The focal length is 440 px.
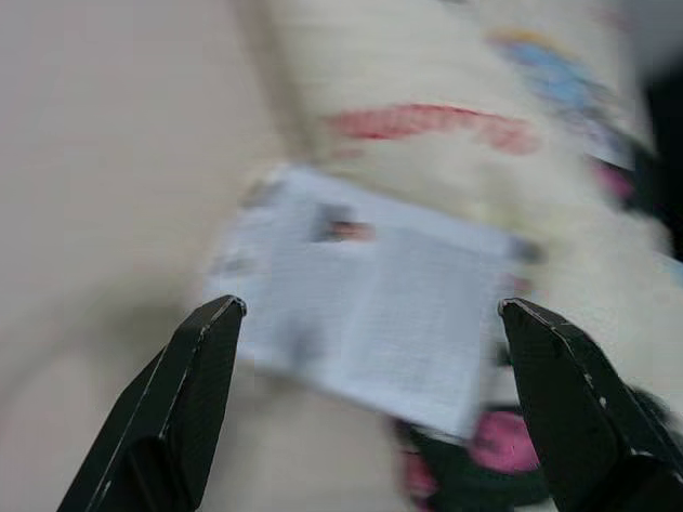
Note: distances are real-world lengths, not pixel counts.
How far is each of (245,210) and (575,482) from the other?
27.4 cm

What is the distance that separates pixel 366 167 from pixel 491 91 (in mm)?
119

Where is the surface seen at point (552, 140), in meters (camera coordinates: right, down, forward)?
(0.168, -0.092, 0.349)

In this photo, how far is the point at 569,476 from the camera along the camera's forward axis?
7.8 cm

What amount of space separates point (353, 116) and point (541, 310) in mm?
279

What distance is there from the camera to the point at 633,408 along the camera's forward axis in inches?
2.78

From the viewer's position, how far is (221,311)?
102 mm

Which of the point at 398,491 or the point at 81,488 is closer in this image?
the point at 81,488

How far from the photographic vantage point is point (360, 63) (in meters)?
0.350

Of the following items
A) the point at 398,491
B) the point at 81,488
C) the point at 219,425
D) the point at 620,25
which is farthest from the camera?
the point at 620,25

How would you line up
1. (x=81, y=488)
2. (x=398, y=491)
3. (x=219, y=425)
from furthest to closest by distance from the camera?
1. (x=398, y=491)
2. (x=219, y=425)
3. (x=81, y=488)

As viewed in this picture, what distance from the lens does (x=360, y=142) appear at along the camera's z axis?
1.131 feet

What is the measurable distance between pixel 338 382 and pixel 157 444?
0.708 ft

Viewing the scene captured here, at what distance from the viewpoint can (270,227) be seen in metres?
0.313

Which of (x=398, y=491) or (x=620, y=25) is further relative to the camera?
(x=620, y=25)

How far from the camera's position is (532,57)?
1.827ft

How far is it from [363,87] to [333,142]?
4.8 centimetres

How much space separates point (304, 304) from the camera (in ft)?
0.951

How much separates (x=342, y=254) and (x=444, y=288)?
0.079 m

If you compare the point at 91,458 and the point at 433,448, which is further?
the point at 433,448

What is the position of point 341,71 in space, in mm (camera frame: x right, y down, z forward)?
(0, -149, 356)

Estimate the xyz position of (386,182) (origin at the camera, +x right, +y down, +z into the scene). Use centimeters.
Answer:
(3.5, -5.7, 34.0)

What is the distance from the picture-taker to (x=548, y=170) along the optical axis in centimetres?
33.2
